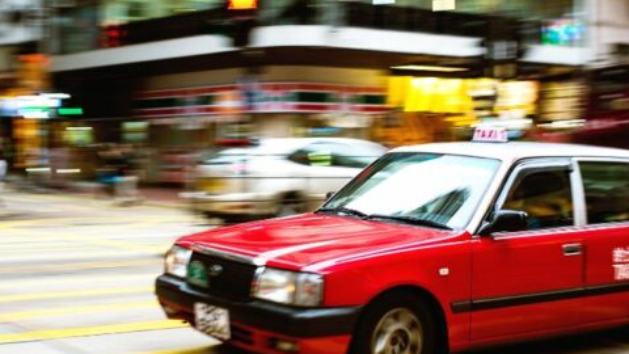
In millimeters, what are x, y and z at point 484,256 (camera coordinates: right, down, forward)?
(1024, 478, 5624)

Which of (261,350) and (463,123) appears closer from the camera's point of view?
(261,350)

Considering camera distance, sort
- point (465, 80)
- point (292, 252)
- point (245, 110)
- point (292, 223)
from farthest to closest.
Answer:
point (465, 80), point (245, 110), point (292, 223), point (292, 252)

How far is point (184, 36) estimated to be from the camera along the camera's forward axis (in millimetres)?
31482

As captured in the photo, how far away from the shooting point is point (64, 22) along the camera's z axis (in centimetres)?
3712

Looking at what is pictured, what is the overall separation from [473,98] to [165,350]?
92.9ft

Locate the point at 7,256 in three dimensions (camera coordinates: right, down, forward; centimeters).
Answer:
(-404, 104, 1219)

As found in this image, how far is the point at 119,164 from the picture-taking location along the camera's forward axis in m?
25.6

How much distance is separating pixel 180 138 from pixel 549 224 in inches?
1133

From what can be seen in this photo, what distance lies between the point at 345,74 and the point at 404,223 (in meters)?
26.1

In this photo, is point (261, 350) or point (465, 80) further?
point (465, 80)

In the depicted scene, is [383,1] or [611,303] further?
[383,1]

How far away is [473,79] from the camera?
3357cm

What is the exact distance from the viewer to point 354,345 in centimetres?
517

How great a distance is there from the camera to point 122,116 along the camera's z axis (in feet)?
121

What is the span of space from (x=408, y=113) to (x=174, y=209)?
11.4 metres

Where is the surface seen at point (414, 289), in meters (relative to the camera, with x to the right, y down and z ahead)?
(0.58, 0.65, 5.37)

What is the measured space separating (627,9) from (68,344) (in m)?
34.4

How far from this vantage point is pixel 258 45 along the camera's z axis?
2782 centimetres

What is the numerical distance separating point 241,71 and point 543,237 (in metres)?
25.5

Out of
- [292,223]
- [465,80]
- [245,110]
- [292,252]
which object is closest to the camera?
[292,252]

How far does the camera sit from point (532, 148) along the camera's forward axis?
635 cm

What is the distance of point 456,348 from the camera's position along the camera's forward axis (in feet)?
18.2
